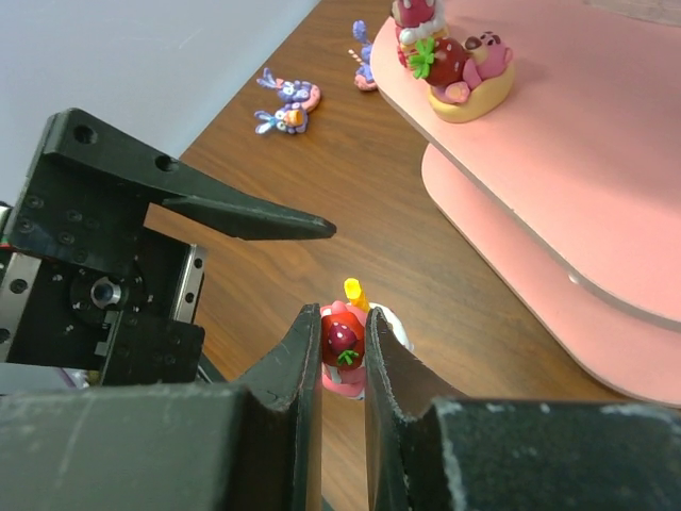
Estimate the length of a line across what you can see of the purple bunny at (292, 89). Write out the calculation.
Physical size: about 9.7 cm
Edges: (263, 77), (318, 100)
Size in pixels = sqrt((318 - 263)^2 + (100 - 77)^2) = 60 px
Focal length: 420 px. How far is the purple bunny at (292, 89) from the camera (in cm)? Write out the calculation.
Distance from the camera = focal length * physical size / size in pixels = 420 * 9.7 / 60 = 67.9 cm
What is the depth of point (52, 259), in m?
0.172
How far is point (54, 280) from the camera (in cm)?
18.0
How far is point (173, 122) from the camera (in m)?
0.807
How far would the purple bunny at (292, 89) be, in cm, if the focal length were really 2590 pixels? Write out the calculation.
Distance from the camera = focal length * physical size / size in pixels = 2590 * 9.7 / 60 = 418.7 cm
